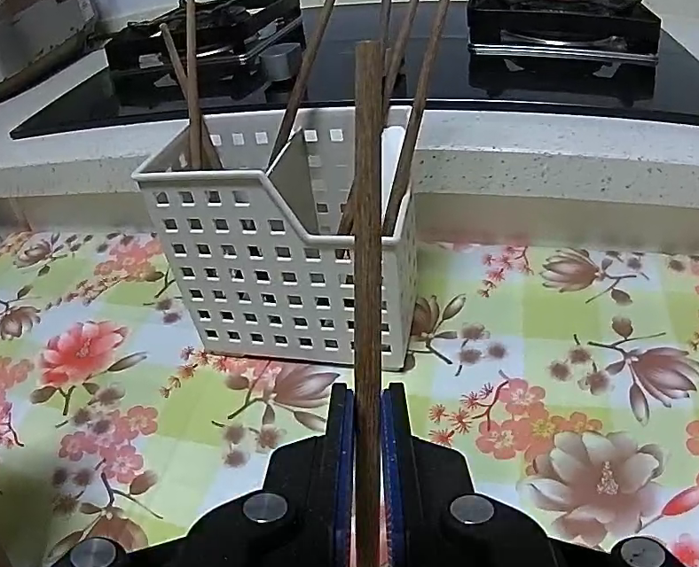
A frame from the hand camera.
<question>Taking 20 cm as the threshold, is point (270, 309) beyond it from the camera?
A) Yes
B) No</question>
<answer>A</answer>
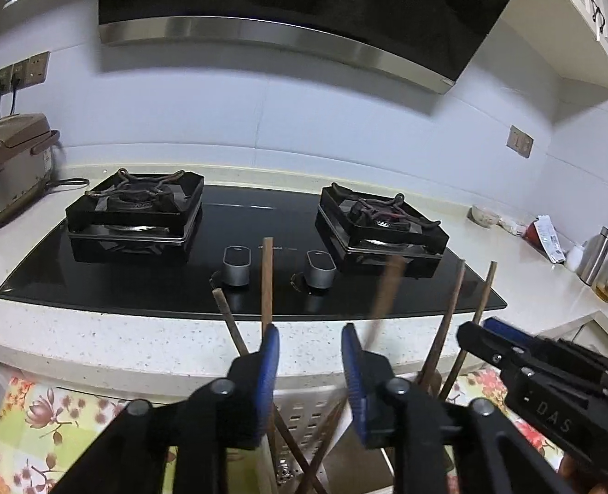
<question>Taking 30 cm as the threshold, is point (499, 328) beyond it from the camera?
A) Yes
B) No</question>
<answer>B</answer>
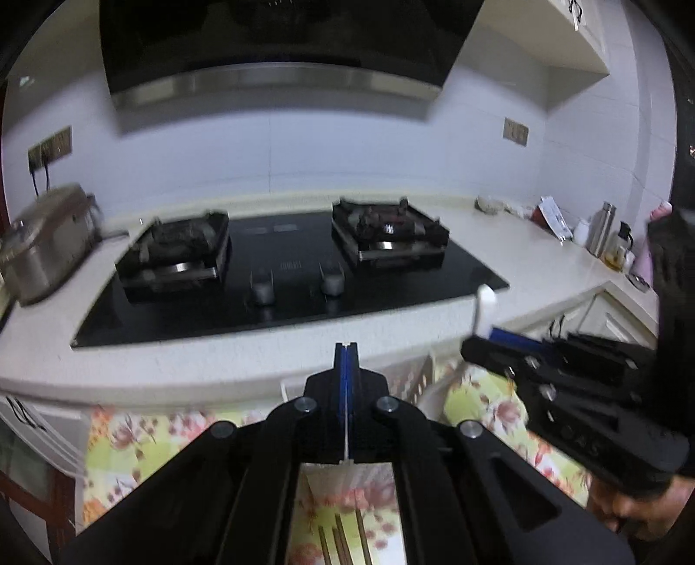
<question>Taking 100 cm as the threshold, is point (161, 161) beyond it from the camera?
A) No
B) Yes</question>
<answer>A</answer>
